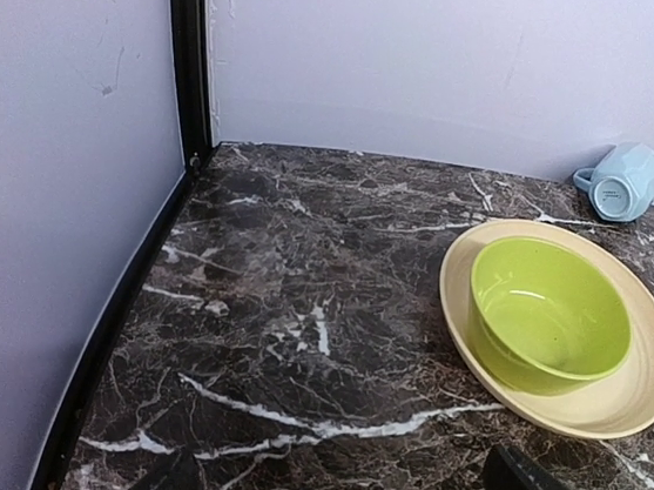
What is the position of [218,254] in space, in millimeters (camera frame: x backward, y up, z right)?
(-300, -7, -82)

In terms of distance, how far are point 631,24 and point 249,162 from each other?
1.554 ft

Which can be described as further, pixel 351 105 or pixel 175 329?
pixel 351 105

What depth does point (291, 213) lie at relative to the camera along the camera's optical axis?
34.5 centimetres

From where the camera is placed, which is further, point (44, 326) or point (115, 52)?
point (115, 52)

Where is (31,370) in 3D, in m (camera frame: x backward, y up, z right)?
(-0.200, -0.078, -0.189)

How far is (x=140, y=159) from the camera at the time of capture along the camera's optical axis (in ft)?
1.15

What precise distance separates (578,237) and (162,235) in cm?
36.8

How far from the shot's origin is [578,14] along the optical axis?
0.34 meters

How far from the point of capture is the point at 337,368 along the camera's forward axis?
0.761 feet

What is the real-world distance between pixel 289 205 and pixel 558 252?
0.22 meters

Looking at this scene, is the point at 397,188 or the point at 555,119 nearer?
the point at 397,188

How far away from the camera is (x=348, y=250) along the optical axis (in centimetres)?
31.3

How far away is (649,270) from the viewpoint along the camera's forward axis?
327 mm

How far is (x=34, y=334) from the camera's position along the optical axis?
207 millimetres

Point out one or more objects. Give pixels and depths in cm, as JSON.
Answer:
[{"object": "lime green bowl", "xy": [551, 315], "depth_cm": 24.9}, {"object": "pale yellow plate", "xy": [645, 394], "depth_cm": 20.0}]

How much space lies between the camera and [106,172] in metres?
0.29

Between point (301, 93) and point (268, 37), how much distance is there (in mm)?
75
